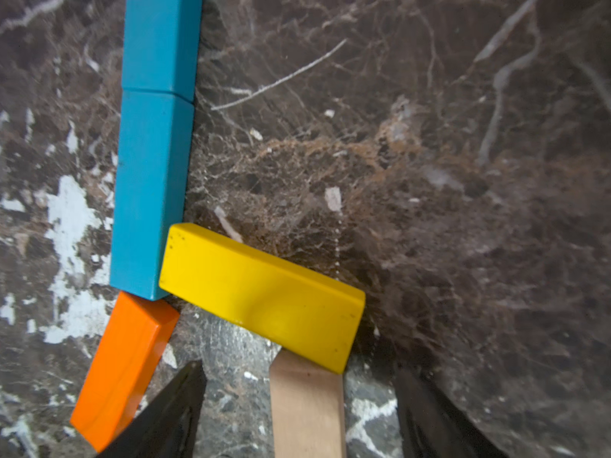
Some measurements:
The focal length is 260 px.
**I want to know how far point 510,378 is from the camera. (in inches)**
Roughly 4 in.

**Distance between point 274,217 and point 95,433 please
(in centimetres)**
Approximately 15 cm.

